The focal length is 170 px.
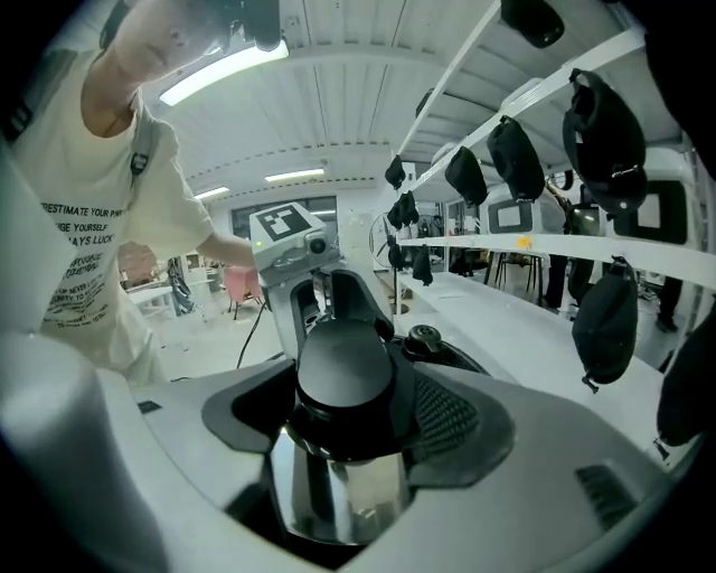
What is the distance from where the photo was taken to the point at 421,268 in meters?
1.041

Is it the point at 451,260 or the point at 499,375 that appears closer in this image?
the point at 499,375

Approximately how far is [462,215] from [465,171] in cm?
580.9

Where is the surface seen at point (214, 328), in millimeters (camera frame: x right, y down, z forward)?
(-2135, 713, 2090)

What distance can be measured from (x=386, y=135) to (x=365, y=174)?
5.785 ft

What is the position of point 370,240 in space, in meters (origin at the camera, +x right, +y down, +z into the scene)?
(0.425, -1.106, 4.406)

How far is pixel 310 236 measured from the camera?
0.182 metres

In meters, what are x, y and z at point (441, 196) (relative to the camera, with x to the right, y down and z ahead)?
(0.787, -0.776, 1.348)

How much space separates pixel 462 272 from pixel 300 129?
126.43 inches

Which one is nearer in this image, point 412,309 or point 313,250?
point 313,250

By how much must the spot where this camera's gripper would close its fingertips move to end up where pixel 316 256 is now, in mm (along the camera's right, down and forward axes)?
(-38, -82, 84)

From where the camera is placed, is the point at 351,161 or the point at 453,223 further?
the point at 453,223

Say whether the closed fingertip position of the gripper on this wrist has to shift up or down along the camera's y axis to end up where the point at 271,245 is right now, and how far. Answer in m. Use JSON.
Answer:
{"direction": "up", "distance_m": 0.091}

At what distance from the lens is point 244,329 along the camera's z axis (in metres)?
2.082

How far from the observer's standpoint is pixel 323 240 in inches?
7.36

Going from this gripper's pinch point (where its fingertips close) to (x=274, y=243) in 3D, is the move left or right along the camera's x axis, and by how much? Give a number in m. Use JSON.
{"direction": "left", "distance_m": 0.079}

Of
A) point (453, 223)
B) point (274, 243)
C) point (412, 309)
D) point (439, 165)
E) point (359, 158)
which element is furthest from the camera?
point (453, 223)

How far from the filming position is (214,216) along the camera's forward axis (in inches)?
170.17

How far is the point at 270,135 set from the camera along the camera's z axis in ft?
6.593

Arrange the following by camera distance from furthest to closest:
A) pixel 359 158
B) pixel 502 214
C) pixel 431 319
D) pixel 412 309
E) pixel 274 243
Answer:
1. pixel 359 158
2. pixel 412 309
3. pixel 431 319
4. pixel 502 214
5. pixel 274 243

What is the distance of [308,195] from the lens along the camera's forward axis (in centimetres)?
450.1

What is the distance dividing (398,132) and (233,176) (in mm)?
3451

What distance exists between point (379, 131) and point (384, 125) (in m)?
0.167

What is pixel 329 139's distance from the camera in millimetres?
2385

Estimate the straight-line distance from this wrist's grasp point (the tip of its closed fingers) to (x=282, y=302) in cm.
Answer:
8.8

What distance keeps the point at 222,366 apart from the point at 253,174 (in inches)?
147.35

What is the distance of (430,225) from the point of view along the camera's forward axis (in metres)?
4.499
